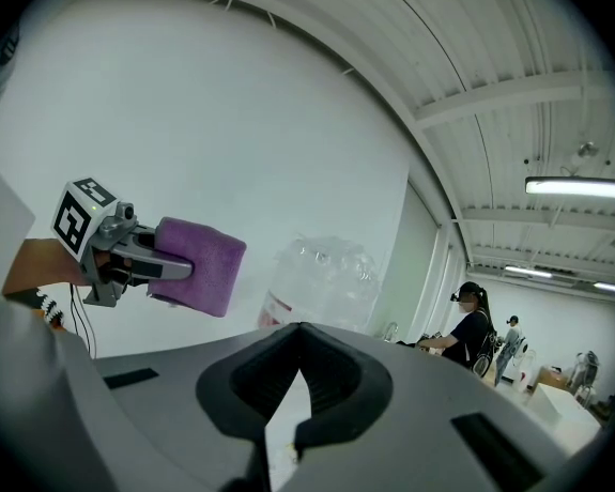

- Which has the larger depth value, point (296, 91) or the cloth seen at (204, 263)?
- Point (296, 91).
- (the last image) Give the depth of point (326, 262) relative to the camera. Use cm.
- 34.1 centimeters.
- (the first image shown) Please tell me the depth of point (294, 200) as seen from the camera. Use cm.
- 77.5 centimeters.
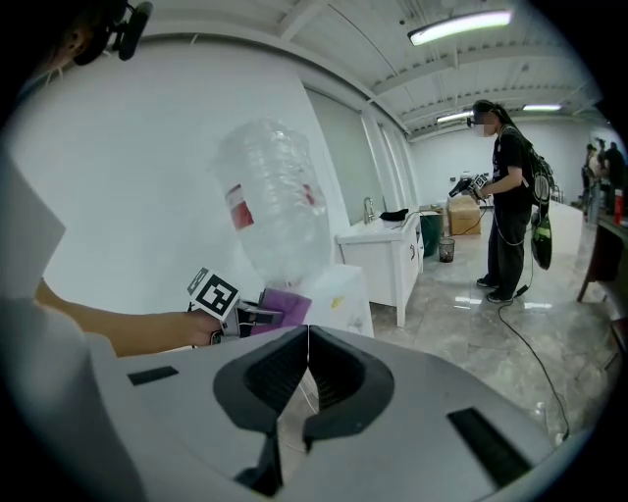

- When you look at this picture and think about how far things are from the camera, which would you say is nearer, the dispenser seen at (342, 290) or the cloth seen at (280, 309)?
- The cloth.
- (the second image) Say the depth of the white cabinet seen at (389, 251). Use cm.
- 92.3 centimeters.
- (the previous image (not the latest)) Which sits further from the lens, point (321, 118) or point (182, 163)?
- Point (321, 118).
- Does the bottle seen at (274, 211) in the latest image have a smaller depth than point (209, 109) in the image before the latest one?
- Yes.
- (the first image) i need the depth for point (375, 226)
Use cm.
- 109.8 centimeters.
